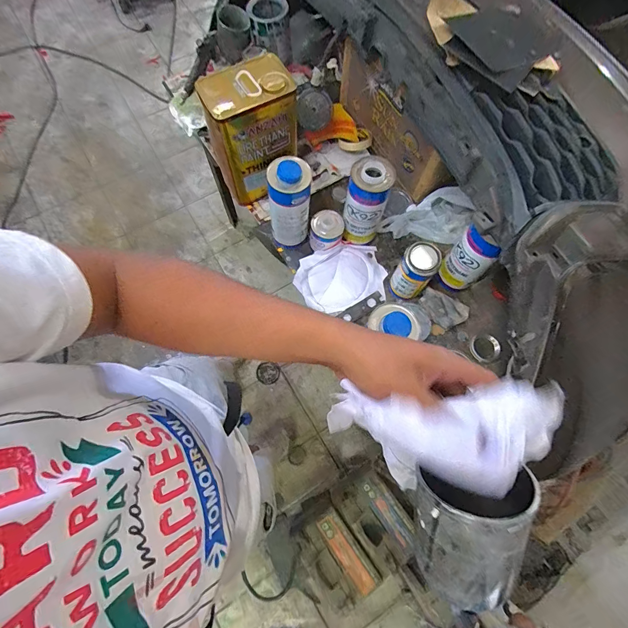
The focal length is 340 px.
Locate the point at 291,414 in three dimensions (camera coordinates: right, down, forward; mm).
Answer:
(-93, 412, 1387)

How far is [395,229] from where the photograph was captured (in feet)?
2.74

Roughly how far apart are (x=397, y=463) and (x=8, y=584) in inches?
10.35

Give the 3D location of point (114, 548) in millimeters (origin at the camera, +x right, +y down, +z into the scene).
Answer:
(-140, 164, 238)

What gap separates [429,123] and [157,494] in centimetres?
70.5

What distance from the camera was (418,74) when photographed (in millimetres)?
619

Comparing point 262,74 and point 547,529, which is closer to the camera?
point 262,74

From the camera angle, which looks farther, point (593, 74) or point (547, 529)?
point (547, 529)

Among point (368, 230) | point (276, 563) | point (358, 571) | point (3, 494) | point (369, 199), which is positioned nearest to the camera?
point (3, 494)

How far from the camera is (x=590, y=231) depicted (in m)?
0.53

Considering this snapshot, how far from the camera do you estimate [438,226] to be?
2.618 ft

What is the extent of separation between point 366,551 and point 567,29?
137.2 centimetres

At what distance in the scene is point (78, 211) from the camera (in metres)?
1.76

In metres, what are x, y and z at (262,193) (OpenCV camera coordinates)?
(-0.126, -0.294, 0.827)

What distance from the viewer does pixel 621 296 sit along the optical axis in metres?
0.63

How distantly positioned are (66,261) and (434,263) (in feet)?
1.89

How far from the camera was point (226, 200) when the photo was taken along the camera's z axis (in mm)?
1542

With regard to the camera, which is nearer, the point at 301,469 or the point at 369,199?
the point at 369,199

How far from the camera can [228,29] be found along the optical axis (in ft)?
2.79

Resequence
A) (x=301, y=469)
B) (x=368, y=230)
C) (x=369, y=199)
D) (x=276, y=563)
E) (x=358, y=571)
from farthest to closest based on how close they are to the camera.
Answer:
(x=301, y=469)
(x=276, y=563)
(x=358, y=571)
(x=368, y=230)
(x=369, y=199)

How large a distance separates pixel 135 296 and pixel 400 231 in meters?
0.67

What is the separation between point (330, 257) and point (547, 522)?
110.8 centimetres

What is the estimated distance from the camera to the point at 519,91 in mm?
575
